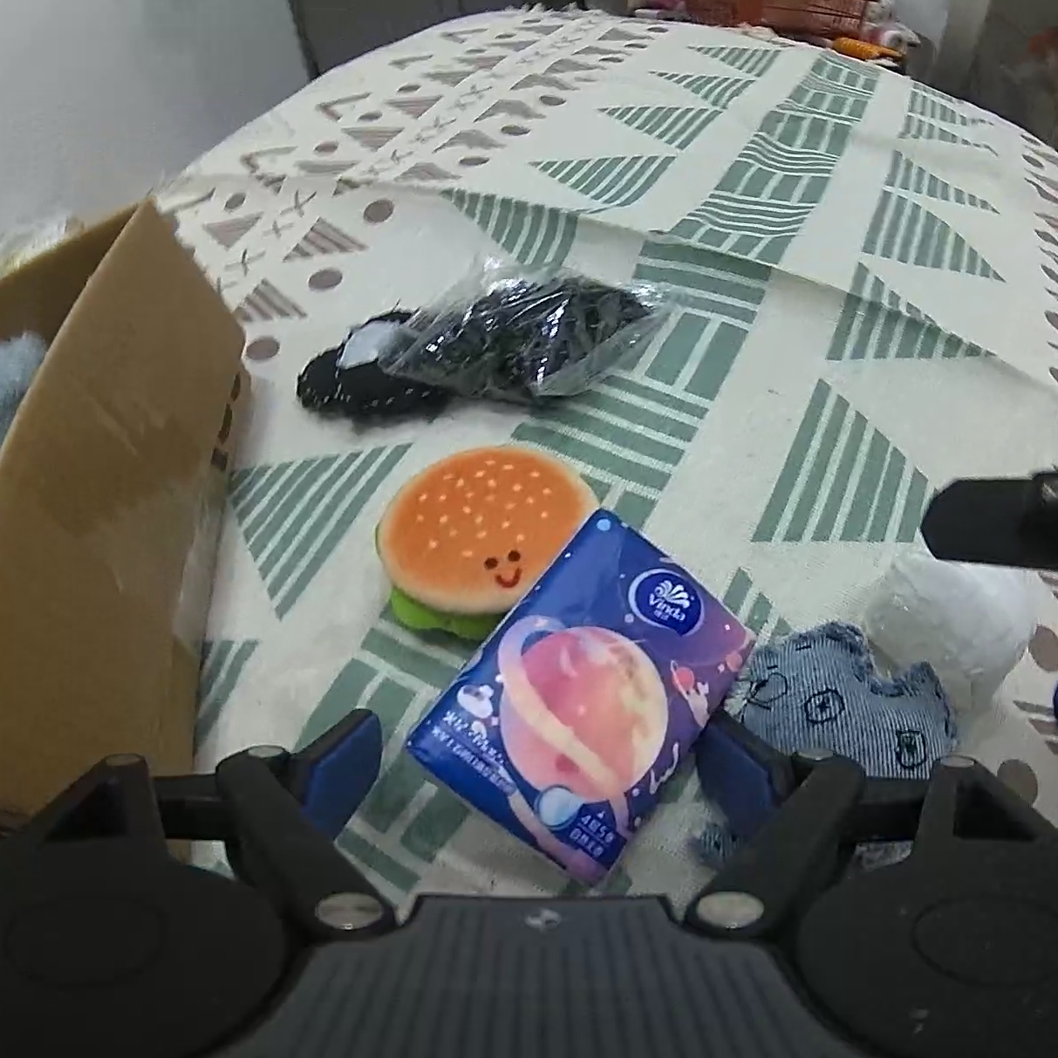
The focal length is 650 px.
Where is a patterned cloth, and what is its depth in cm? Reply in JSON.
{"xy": [912, 293], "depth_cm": 21.6}
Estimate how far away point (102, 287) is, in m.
0.139
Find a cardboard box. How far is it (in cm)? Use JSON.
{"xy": [55, 655], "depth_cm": 11.3}
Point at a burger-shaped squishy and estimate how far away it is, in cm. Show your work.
Location: (467, 537)
Opposite edges: (400, 620), (536, 451)
Apparent size = √((536 - 400)² + (620 - 451)²) = 217 px
Real size ≈ 5.6 cm
Depth = focal length × real size / apparent size = 650 × 5.6 / 217 = 16.8 cm
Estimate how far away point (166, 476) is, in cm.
16.7
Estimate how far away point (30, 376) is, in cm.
17.6
